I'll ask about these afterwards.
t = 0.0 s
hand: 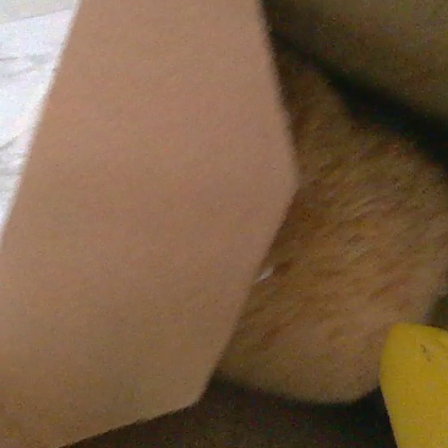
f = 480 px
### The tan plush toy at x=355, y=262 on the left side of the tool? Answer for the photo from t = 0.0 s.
no

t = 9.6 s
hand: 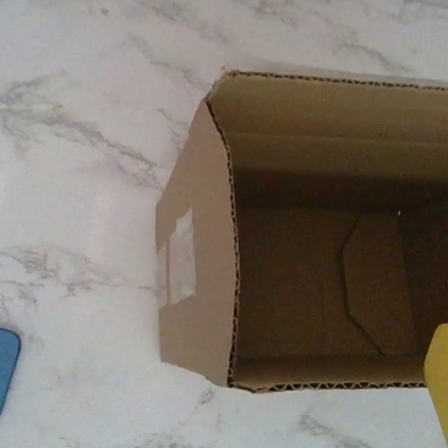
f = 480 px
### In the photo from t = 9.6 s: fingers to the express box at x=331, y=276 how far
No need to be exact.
360 mm

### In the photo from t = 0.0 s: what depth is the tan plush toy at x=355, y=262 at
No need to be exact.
146 mm

